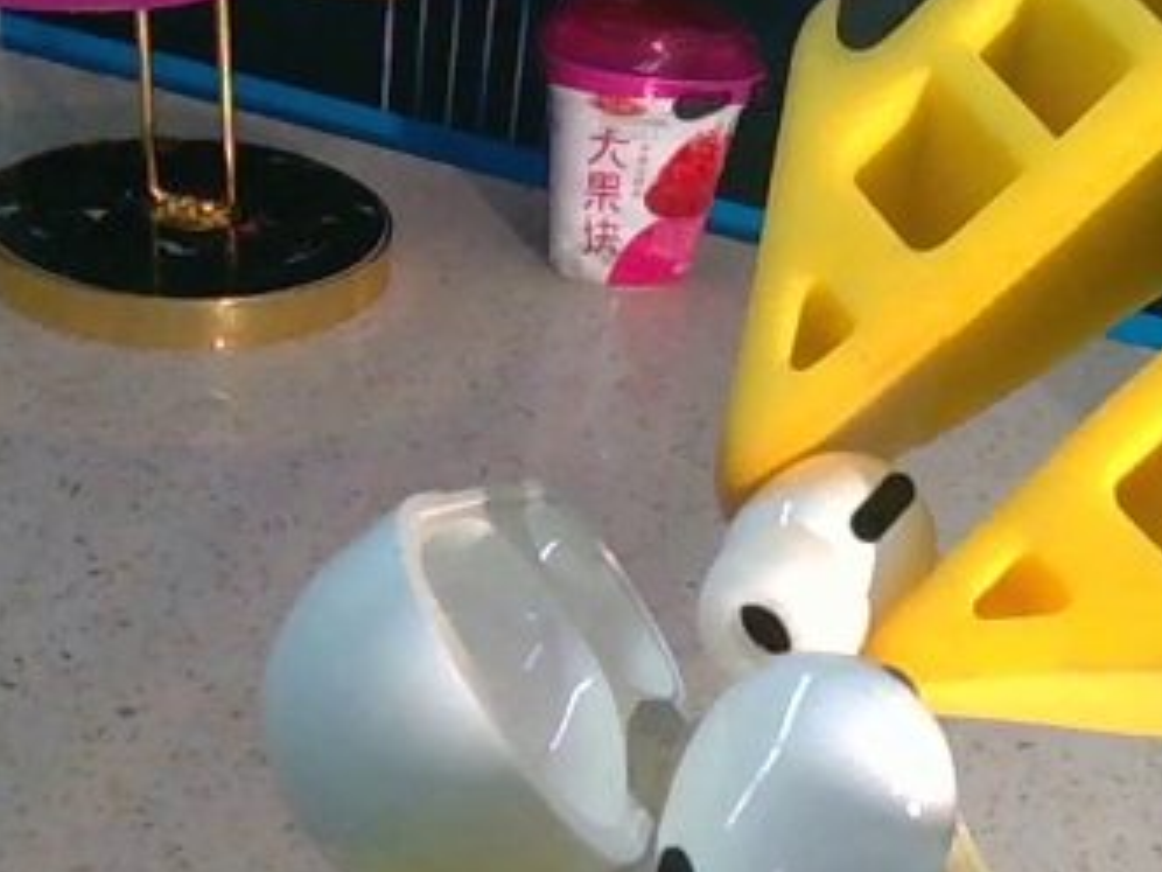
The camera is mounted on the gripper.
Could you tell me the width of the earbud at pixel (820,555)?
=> 1.3 centimetres
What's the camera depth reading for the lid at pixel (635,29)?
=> 53.6 centimetres
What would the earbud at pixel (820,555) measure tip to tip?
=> 2.0 centimetres
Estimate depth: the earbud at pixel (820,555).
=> 9.6 centimetres
